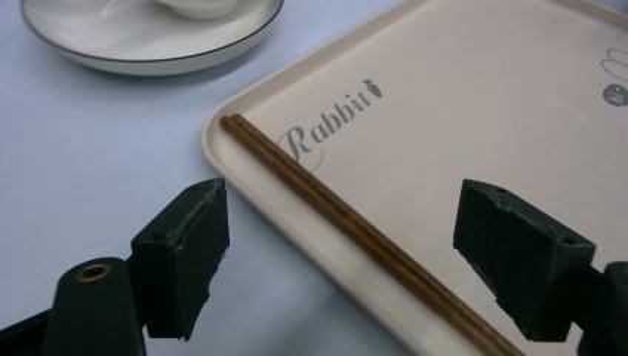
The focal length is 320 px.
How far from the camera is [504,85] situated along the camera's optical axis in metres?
0.246

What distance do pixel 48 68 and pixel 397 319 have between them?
27.5 centimetres

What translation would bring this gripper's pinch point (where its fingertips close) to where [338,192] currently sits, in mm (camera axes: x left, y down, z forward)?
(-4, 2, 68)

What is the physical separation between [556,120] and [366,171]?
0.152 m

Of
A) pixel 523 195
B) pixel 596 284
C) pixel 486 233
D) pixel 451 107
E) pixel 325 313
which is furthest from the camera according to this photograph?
pixel 451 107

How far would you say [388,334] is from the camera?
140 mm

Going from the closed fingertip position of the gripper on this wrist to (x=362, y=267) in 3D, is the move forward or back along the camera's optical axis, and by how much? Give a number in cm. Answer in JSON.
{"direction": "forward", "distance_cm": 4.3}

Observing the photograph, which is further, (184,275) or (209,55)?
(209,55)

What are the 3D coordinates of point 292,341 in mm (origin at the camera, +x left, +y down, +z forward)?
(8, 70, 136)

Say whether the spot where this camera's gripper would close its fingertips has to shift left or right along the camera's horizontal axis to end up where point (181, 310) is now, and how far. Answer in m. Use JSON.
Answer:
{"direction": "left", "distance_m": 0.038}

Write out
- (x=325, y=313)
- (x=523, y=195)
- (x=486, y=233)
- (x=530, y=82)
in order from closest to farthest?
1. (x=486, y=233)
2. (x=325, y=313)
3. (x=523, y=195)
4. (x=530, y=82)

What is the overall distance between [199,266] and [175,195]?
0.109m

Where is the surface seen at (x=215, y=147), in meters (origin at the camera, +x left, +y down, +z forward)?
(0.057, -0.017, 0.187)

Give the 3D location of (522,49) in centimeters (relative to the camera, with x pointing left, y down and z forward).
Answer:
(-18.3, -11.1, 27.7)

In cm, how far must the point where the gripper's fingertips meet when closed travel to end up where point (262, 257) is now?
6.4

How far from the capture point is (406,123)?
0.704 feet

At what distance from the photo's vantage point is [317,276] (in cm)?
15.2

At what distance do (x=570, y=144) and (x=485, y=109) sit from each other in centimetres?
5.9

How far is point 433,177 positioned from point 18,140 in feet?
0.806

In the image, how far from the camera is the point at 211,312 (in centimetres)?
14.0

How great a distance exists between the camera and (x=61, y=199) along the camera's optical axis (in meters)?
0.167

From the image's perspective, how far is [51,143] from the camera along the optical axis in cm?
18.7

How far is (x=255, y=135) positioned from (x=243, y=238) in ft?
0.210

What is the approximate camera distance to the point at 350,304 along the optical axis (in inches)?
5.75

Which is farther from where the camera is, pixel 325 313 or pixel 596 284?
pixel 325 313

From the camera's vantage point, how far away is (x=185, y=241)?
0.223ft

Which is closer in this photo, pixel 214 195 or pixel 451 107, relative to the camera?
pixel 214 195
